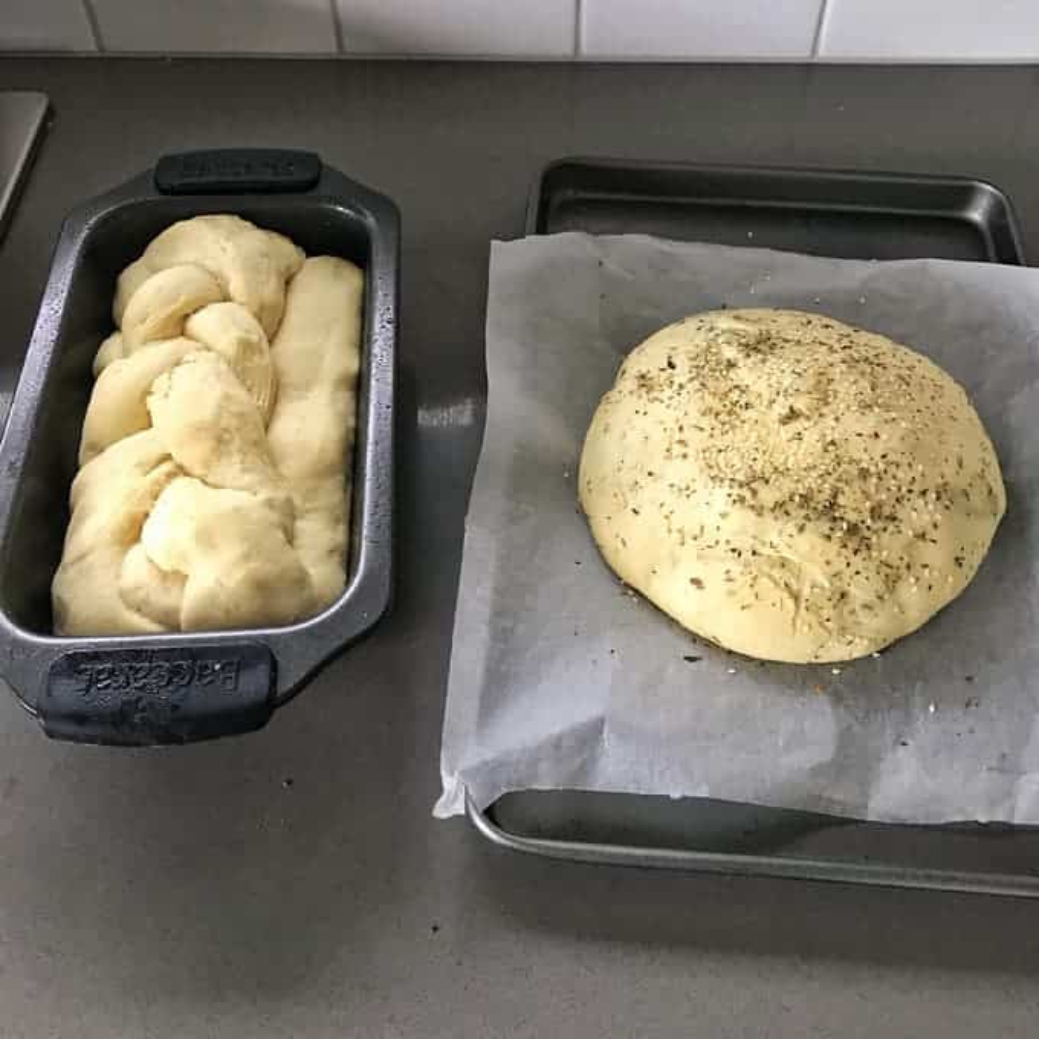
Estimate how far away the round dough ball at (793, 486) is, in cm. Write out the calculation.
Endpoints: (578, 494), (1007, 494)
Physical span: about 24.9 cm
Span in the image = 1007 - 578 = 429 px
Focal length: about 1160 px
Depth = focal length * physical span / span in the image = 1160 * 24.9 / 429 = 67.3 cm
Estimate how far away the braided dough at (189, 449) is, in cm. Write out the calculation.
Endpoints: (207, 214), (207, 632)
Physical span: about 23.8 cm
Span in the image = 632 - 214 = 418 px
Depth = focal length * physical span / span in the image = 1160 * 23.8 / 418 = 66.0 cm
